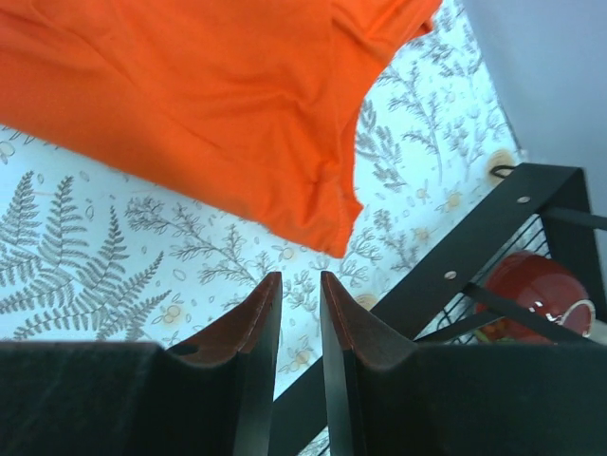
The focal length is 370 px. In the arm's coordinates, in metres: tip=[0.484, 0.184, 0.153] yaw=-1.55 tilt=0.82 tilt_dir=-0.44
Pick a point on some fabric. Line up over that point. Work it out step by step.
Fabric: at (224, 102)
Where the gripper would land: (223, 232)
Offset right in the image: about 0.001 m
Offset up in the image: about 0.089 m
Image right, in the arm's axes = (cos(yaw), sin(yaw)) = (cos(-1.55), sin(-1.55)) = (0.021, -1.000)
Image up, in the arm's axes = (-sin(yaw), cos(yaw)) = (1.000, 0.021)
Move = offset right * image right + offset up * image up = 0.001 * (0.021, -1.000) + 0.089 * (1.000, 0.021) = (0.089, 0.001) m
Goal = tip + move = (0.484, 0.184) + (0.089, 0.001) = (0.573, 0.185) m
Distance to move = sqrt(0.089^2 + 0.001^2) = 0.089 m
Lined up to begin with (within 0.02 m)? 0.089 >= 0.02, so no
